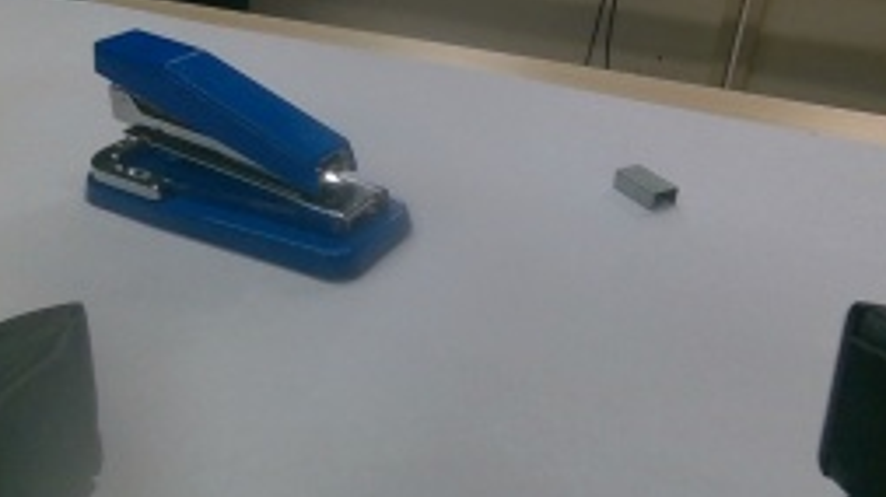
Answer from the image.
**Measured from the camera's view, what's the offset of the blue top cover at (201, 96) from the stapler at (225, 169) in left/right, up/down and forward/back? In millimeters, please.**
7 millimetres left; 25 millimetres up; 11 millimetres back

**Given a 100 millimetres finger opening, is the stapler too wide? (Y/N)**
N

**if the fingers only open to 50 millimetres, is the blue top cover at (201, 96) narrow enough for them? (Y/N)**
Y

